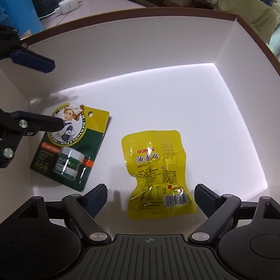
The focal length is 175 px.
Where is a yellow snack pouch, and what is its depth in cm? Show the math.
Position in the image: (158, 173)
Opposite edges: (154, 130), (162, 217)
Span in pixels = sqrt((162 - 154)^2 + (217 - 130)^2) = 87 px
Real span ≈ 9.9 cm
Distance = focal length * real span / span in pixels = 175 * 9.9 / 87 = 19.9 cm
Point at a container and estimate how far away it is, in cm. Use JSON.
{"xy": [243, 60], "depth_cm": 21.0}
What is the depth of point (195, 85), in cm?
25.1
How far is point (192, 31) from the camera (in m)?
0.201
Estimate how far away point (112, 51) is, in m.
0.202
